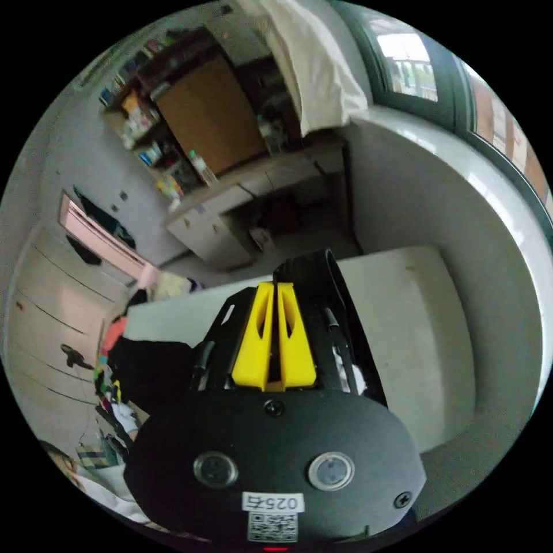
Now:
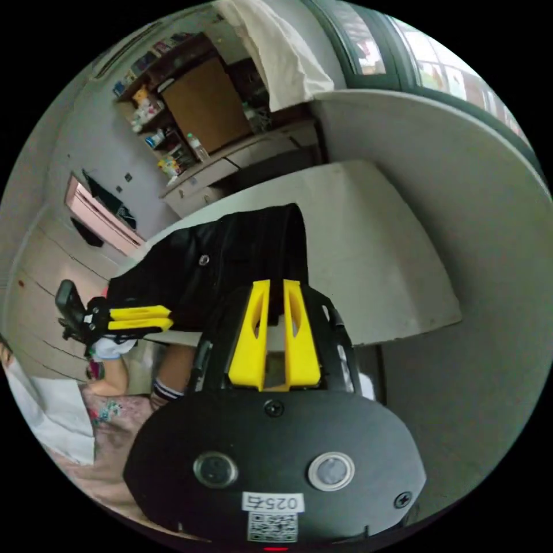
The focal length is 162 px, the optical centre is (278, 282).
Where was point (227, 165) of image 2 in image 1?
[240, 192]
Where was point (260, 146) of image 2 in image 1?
[279, 171]
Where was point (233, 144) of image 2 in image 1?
[244, 166]
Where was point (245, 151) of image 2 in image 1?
[262, 178]
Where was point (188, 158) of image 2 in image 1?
[191, 178]
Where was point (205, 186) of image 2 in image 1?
[215, 215]
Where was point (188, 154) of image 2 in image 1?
[190, 173]
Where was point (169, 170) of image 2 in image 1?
[170, 192]
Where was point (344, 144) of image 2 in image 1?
[389, 188]
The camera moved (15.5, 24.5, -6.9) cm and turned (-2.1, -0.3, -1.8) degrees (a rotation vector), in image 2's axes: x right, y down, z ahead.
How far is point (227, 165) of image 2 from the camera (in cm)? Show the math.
Match in image 1: (240, 192)
Lens distortion: too large to triangulate
Depth ≈ 96.7 cm
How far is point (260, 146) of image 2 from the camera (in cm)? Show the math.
Match in image 1: (279, 171)
Lens distortion: too large to triangulate
Depth ≈ 85.8 cm
